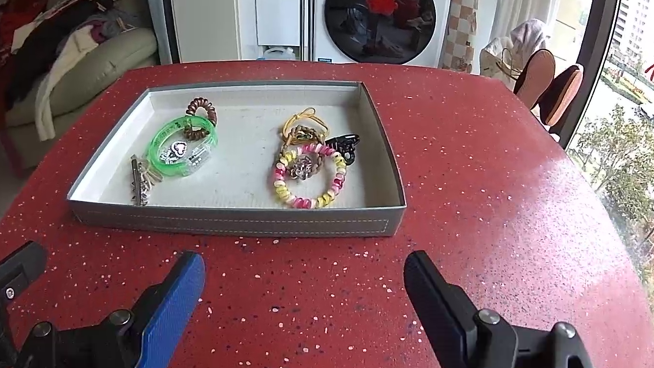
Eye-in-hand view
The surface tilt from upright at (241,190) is 89 deg.
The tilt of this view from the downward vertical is 46 deg.
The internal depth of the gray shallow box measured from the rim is 32 mm.
